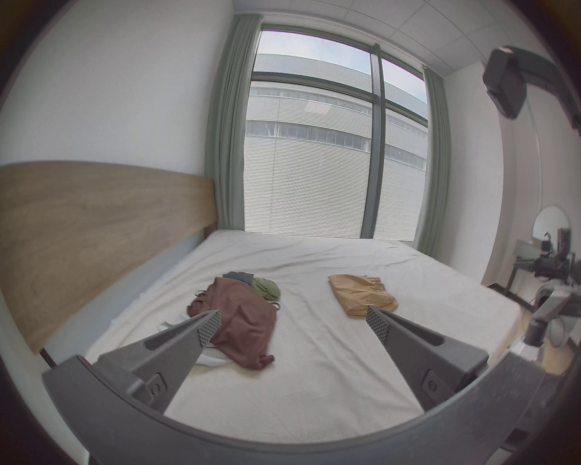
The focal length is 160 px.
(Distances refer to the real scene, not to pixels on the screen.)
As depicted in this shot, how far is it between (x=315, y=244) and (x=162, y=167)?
115.7cm

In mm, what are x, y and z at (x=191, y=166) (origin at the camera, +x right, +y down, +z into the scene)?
(-714, -475, 963)

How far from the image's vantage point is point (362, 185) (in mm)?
1627

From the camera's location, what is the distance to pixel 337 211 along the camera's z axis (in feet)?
5.41

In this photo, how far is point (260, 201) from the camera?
151.3 cm

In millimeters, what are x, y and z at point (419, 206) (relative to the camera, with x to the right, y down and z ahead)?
(1635, -331, 1629)

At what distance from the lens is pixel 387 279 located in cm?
75.7

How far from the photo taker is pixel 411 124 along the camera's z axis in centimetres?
143.5

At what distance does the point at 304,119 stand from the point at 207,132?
961mm

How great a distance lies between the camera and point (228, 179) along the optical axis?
1288mm

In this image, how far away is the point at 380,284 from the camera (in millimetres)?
626

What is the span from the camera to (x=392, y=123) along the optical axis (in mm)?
1418

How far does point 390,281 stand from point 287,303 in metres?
0.57

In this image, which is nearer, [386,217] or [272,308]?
[272,308]

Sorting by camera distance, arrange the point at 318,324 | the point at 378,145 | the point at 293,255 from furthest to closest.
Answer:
the point at 378,145, the point at 293,255, the point at 318,324

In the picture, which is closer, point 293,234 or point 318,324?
point 318,324

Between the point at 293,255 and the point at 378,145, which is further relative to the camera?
the point at 378,145

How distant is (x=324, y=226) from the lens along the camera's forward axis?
1662 mm

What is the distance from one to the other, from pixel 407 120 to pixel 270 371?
2588 mm

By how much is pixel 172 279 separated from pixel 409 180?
2322 mm

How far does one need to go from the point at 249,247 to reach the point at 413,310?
98.0cm

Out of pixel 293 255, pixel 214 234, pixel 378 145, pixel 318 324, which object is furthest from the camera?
pixel 378 145

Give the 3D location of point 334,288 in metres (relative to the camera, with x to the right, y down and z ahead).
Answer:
(0.190, 0.238, 0.641)
